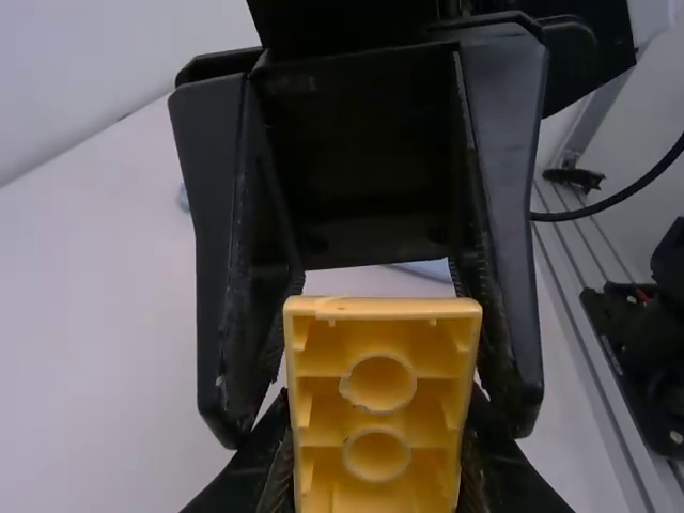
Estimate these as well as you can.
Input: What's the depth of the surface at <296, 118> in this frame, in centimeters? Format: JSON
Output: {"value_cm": 11.2}
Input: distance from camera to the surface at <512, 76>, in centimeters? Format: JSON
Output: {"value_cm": 8.9}
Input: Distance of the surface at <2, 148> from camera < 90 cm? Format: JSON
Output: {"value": true}
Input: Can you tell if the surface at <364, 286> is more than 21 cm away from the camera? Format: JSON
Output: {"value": true}
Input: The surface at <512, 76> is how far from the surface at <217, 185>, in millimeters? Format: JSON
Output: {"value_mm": 66}
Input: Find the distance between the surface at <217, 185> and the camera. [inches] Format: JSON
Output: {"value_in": 3.3}
